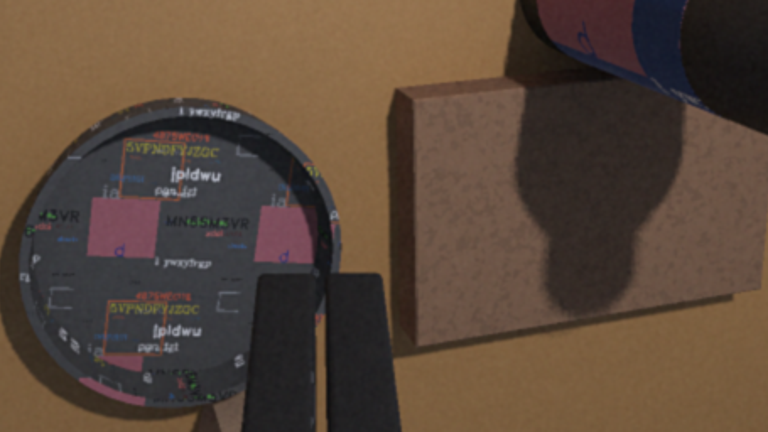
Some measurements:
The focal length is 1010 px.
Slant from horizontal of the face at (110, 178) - 0 deg
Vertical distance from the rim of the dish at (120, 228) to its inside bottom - 17 mm
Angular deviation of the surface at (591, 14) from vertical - 0 deg
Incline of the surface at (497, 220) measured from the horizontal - 0 deg
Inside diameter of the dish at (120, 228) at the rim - 108 mm
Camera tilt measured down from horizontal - 62 deg
